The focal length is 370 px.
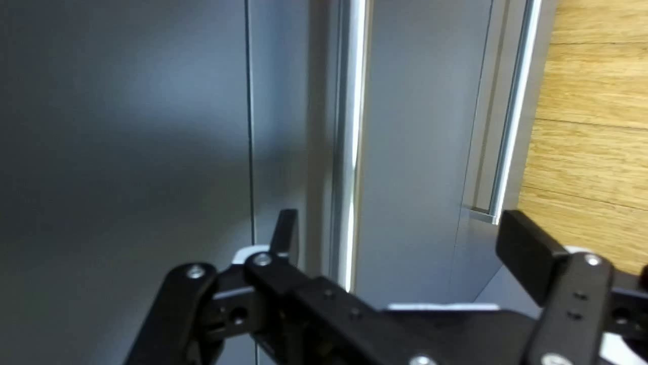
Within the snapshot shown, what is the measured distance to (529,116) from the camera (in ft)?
1.99

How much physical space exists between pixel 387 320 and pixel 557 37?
797 millimetres

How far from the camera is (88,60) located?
119mm

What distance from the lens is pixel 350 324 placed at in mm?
82

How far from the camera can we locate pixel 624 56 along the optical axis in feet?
2.08

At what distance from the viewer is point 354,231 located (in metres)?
0.20

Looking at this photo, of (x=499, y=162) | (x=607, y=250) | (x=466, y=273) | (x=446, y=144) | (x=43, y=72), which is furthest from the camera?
(x=607, y=250)

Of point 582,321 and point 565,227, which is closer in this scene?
point 582,321

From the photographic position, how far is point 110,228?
136 millimetres

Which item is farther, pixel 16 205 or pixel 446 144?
pixel 446 144

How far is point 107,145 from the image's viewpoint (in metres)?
0.13

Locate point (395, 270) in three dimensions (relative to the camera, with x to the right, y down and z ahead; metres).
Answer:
(0.064, 0.081, 0.345)

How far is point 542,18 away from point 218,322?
2.056 feet

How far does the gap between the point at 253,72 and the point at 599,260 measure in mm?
147

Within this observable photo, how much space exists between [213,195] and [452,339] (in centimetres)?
11.8

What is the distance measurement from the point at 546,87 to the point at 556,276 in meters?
0.72

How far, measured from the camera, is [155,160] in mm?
143

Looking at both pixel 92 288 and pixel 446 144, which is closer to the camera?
pixel 92 288

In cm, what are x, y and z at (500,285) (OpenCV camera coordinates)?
(31.0, 18.0, 65.9)

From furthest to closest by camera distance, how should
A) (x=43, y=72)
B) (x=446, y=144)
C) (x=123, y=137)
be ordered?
(x=446, y=144), (x=123, y=137), (x=43, y=72)

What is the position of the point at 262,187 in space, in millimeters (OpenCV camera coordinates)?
(-32, 2, 187)

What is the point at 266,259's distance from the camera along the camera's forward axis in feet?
0.38

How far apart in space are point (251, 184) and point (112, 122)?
0.225 ft
